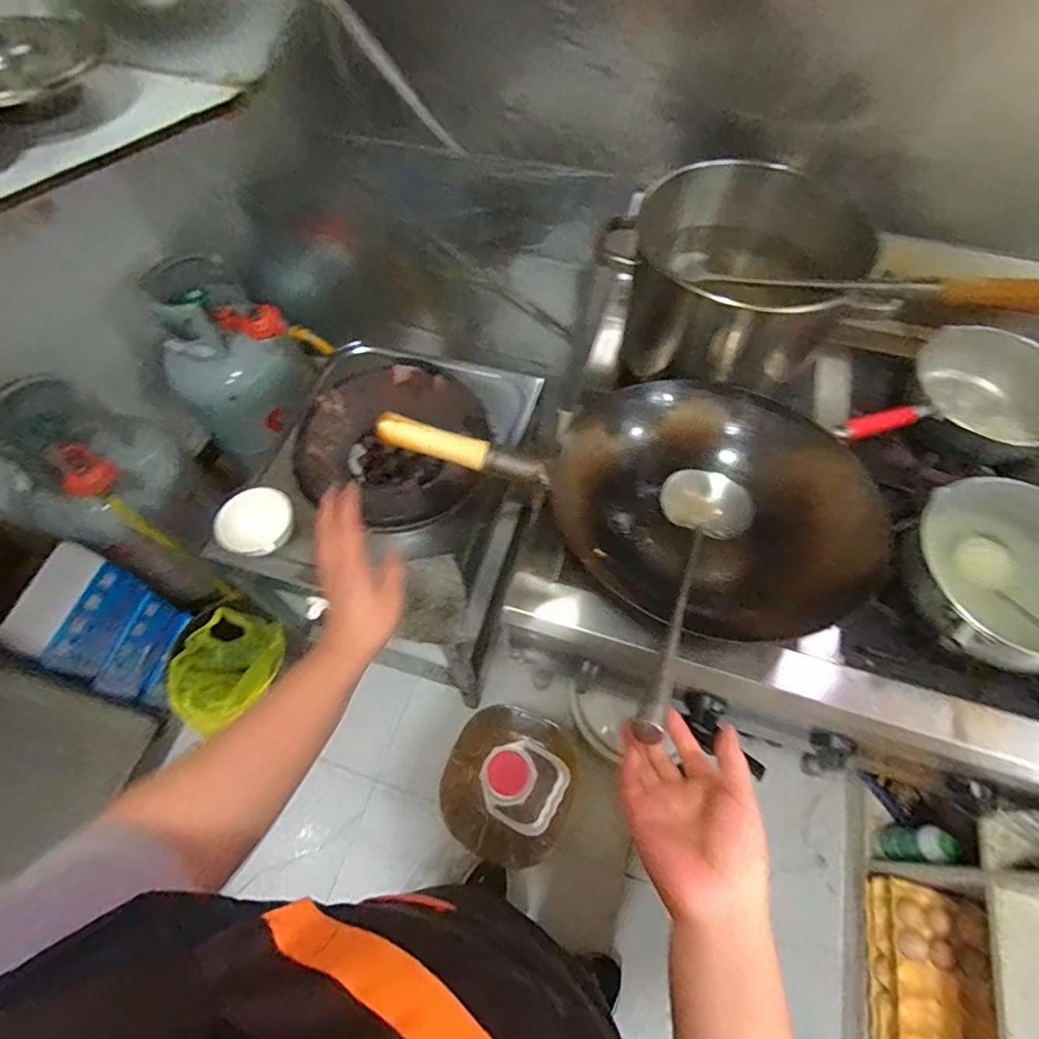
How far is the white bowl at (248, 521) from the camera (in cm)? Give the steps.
Edge pixels: (213, 521), (294, 521)
True size ~ 11.9 cm
Size in the image = 294 - 213 = 81 px
Focal length ~ 550 px
Distance = focal length * true size / size in the image = 550 * 11.9 / 81 = 80.8 cm
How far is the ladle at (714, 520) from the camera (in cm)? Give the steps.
Edge pixels: (691, 469), (658, 742)
True size ~ 27.3 cm
Size in the image = sqrt((691 - 658)**2 + (742 - 469)**2) = 275 px
Distance = focal length * true size / size in the image = 550 * 27.3 / 275 = 54.6 cm
